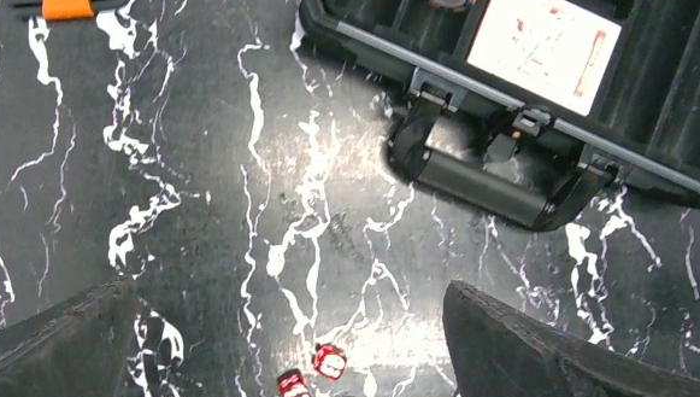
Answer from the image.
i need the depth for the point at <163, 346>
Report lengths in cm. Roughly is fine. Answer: 34 cm
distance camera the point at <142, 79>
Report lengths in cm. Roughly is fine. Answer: 35 cm
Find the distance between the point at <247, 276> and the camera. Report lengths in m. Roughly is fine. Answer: 0.35 m
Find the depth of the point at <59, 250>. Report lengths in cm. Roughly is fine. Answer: 33 cm
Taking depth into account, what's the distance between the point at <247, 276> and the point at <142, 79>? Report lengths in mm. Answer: 153 mm
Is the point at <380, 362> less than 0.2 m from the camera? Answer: no
